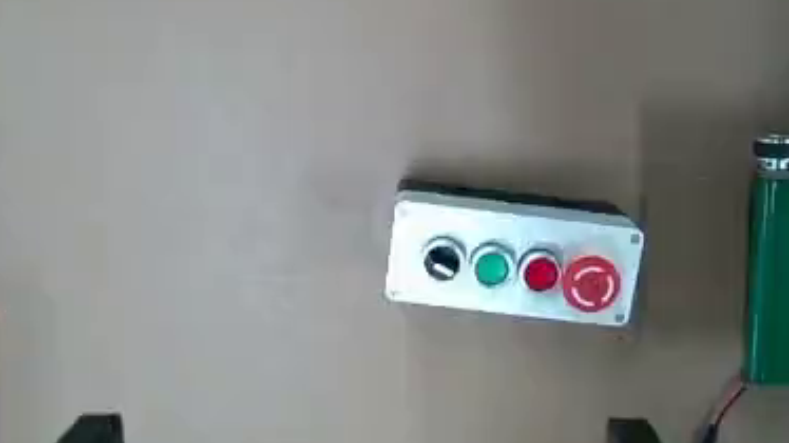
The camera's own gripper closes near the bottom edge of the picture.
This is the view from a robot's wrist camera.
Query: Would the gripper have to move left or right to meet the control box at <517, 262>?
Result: I'm going with right.
